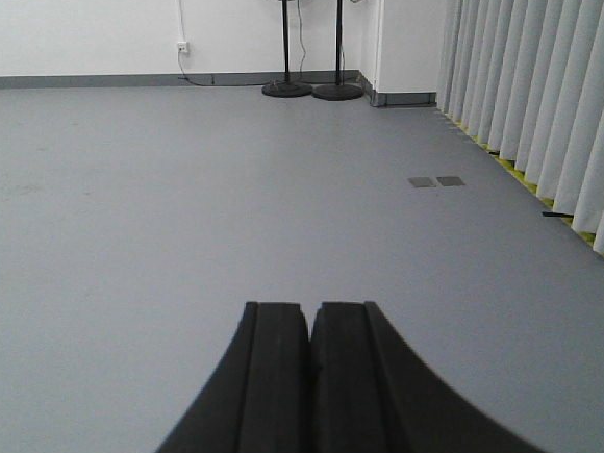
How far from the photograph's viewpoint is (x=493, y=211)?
2.138 meters

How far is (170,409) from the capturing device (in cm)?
127.3

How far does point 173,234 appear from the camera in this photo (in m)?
2.023

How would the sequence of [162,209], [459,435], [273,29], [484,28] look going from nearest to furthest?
[459,435] → [162,209] → [484,28] → [273,29]

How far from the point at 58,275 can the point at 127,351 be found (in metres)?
0.512

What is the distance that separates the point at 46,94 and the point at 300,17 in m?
2.041

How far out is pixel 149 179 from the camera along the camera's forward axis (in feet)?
8.192

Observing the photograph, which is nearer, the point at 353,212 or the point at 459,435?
the point at 459,435

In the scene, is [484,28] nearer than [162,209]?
No

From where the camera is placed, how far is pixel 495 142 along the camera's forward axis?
260.5cm

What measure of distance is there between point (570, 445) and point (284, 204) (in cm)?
138.7

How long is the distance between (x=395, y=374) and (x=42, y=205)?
8.044 ft

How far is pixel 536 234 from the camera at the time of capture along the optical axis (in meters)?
1.967

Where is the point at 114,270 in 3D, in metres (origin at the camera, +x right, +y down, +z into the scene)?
(-0.649, 0.150, 1.812)

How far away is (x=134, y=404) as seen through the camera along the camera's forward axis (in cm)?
129.2

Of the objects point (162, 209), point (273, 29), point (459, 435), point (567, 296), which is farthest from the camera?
point (273, 29)

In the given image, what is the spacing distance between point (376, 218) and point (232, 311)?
792mm

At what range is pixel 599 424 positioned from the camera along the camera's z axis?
47.48 inches

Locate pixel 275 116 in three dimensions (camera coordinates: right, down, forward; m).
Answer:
(-0.176, -0.736, 3.401)

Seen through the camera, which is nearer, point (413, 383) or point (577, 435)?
point (413, 383)

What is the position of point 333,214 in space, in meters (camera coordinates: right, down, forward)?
(0.133, -0.052, 2.147)

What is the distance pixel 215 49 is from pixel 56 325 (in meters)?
3.026

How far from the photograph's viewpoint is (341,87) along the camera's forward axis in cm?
391.2
